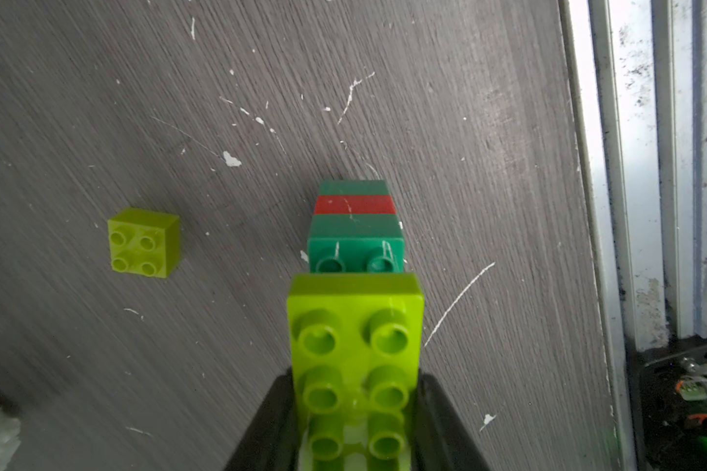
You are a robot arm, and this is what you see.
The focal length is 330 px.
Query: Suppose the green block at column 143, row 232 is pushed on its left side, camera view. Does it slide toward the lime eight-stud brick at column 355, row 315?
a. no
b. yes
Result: b.
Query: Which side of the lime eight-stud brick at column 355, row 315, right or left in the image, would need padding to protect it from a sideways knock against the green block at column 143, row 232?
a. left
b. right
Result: a.
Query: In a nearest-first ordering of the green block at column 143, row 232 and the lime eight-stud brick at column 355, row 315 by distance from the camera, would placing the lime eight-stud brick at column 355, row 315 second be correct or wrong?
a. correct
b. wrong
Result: b.
